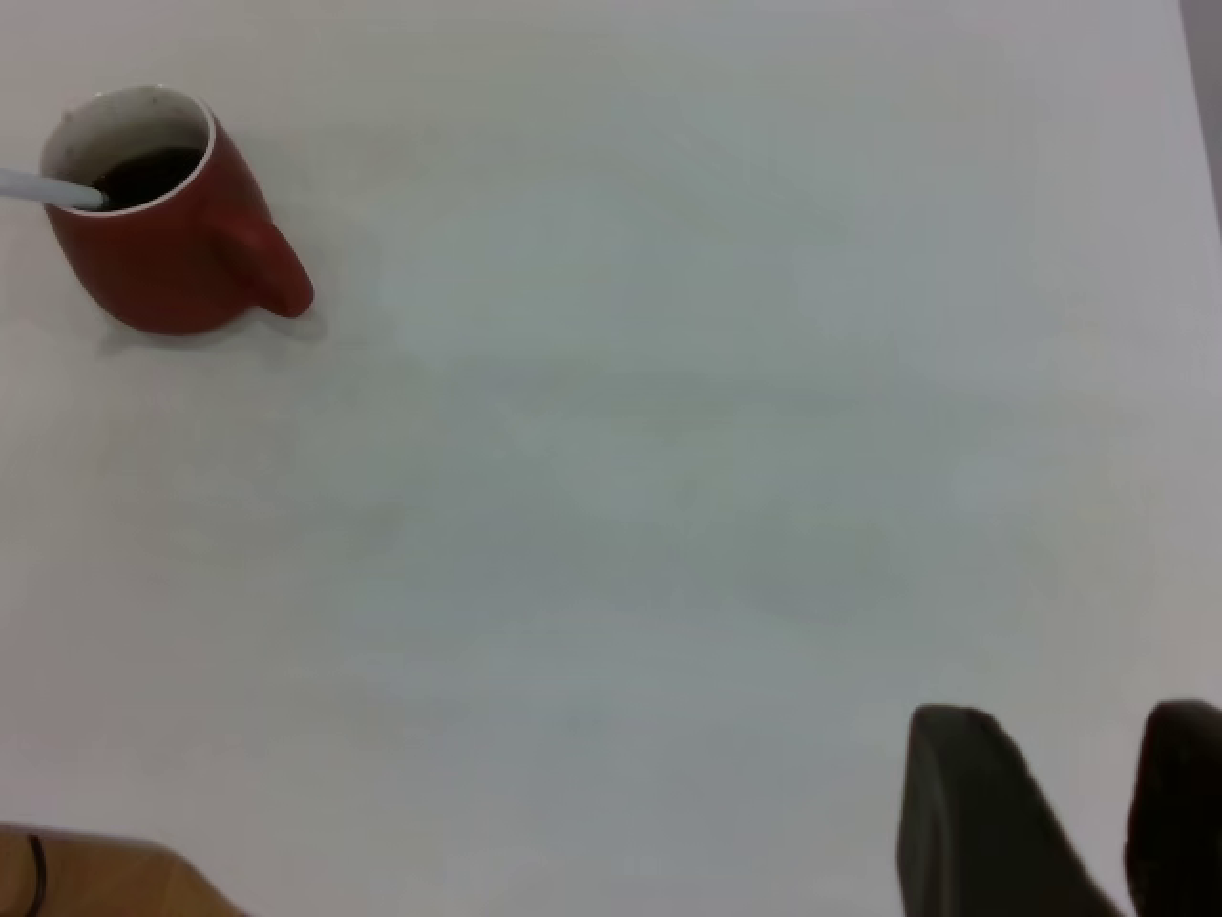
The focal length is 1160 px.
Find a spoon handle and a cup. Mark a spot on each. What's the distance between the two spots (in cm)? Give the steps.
Spoon handle: pixel (48, 188), depth ≈ 49.3 cm
Cup: pixel (163, 239), depth ≈ 51.6 cm
Gap across the image ≈ 4.3 cm
Depth gap = 51.6 − 49.3 = 2.3 cm
Straight-line distance = √(gap across the image² + depth gap²) = √(4.3² + 2.3²) = 4.9 cm
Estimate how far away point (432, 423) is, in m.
0.553
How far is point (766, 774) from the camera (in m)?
0.470
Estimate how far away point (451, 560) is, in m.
0.518
